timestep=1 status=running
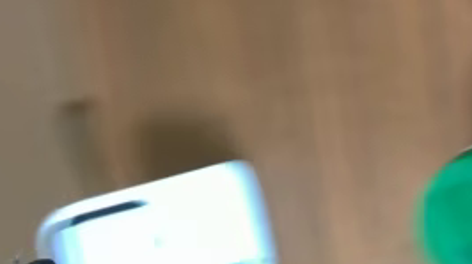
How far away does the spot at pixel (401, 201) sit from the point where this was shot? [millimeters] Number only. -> 344
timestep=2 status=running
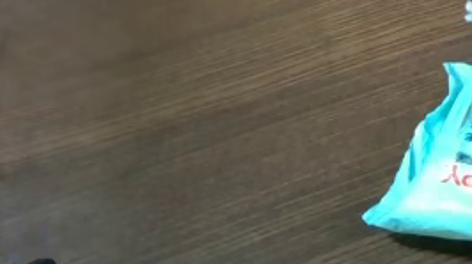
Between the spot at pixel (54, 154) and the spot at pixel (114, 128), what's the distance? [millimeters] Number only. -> 28
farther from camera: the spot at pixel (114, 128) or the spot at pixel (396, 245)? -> spot at pixel (114, 128)
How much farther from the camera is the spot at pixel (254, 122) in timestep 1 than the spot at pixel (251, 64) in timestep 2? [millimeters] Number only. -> 133
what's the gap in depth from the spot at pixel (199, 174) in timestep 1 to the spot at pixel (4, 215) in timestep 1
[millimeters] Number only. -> 88
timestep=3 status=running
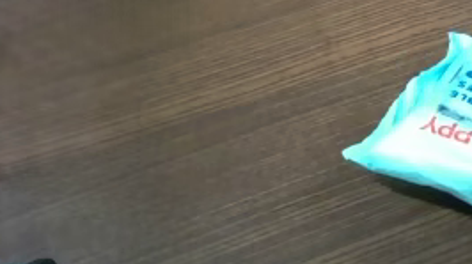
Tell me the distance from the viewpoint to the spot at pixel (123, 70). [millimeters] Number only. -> 303
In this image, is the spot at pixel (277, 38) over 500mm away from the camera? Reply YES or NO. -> NO
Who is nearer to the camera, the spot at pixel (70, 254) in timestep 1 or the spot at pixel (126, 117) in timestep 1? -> spot at pixel (70, 254) in timestep 1
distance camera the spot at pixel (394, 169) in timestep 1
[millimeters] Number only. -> 343
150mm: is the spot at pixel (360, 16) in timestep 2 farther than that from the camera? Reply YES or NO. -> YES
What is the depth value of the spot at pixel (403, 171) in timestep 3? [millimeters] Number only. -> 193
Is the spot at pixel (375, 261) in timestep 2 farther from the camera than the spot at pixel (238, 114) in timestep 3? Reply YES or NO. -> NO
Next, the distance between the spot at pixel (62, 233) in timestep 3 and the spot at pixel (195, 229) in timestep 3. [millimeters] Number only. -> 55
